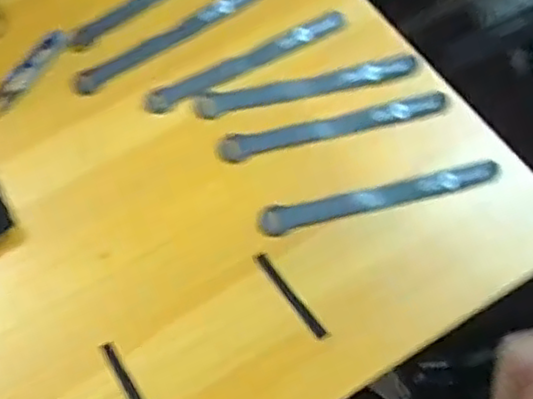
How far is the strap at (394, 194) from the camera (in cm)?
52.5
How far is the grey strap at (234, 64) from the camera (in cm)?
58.8
